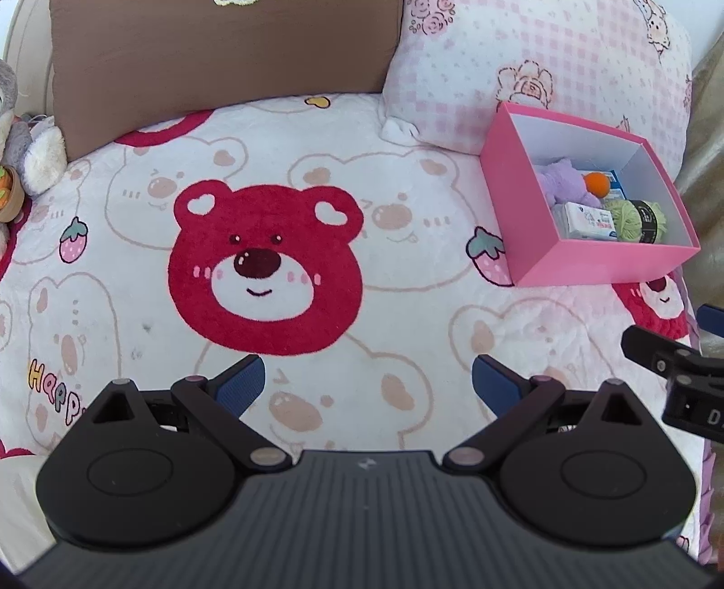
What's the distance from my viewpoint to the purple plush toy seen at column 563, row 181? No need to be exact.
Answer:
15 inches, roughly.
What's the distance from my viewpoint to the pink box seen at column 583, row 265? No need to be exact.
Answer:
13 inches, roughly.
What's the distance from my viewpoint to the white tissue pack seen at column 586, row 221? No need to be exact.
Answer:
14 inches, roughly.
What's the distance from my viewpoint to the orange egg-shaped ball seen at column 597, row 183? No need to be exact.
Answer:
15 inches, roughly.
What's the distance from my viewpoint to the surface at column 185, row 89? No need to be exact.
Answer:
16 inches, roughly.
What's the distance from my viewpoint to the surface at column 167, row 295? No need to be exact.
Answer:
13 inches, roughly.
